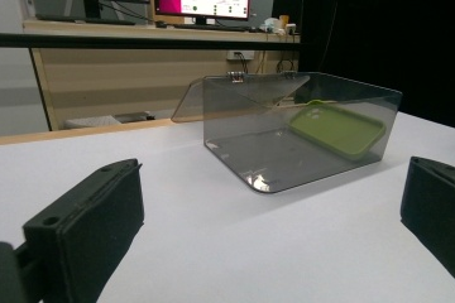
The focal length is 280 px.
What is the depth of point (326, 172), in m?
0.337
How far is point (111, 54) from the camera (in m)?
1.282
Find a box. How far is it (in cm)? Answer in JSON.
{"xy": [297, 125], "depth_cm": 27.8}
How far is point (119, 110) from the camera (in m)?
1.405
